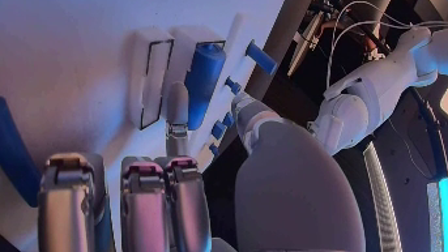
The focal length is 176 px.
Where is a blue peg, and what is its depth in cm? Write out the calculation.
Position in the image: (204, 83)
Edge pixels: (186, 78), (215, 88)
Size in the image = sqrt((215 - 186)**2 + (88 - 78)**2) = 31 px
True size ~ 2.2 cm
Distance from the camera = focal length * true size / size in the image = 176 * 2.2 / 31 = 12.5 cm
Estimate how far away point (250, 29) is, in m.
0.19
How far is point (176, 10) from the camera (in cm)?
9.9
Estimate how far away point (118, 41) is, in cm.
8.0
